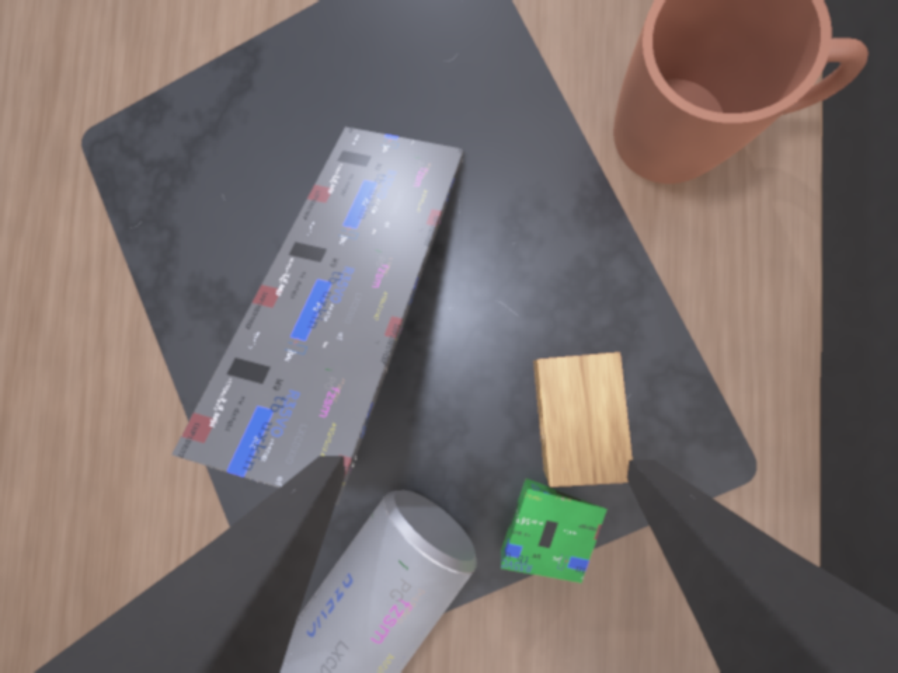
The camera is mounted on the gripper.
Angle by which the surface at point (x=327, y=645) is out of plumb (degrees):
72
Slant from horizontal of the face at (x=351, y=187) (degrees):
23
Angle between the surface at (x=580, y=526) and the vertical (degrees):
63
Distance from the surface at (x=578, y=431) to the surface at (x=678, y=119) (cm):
16.8
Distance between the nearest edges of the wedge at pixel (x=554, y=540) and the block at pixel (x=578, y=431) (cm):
0.8
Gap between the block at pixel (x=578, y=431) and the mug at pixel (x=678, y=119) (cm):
11.3
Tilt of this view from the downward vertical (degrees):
8
